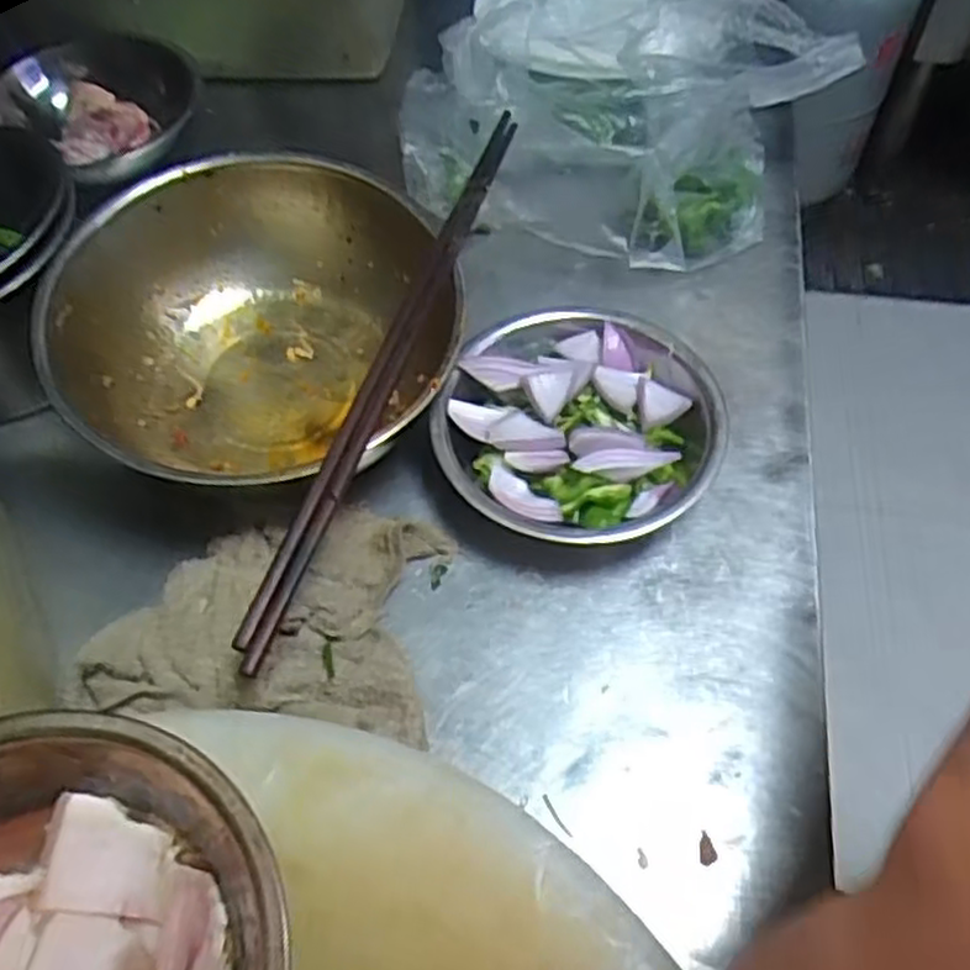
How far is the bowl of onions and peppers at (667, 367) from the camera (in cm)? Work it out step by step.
Edges: (428, 425), (728, 425)
True size ≈ 18.2 cm
Size in pixels = 728 - 428 = 300 px
Focal length ≈ 890 px
Distance from the camera = focal length × true size / size in pixels = 890 × 18.2 / 300 = 54.0 cm
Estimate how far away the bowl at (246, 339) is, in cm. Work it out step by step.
Edges: (31, 313), (464, 313)
True size ≈ 27.0 cm
Size in pixels = 464 - 31 = 433 px
Distance from the camera = focal length × true size / size in pixels = 890 × 27.0 / 433 = 55.5 cm
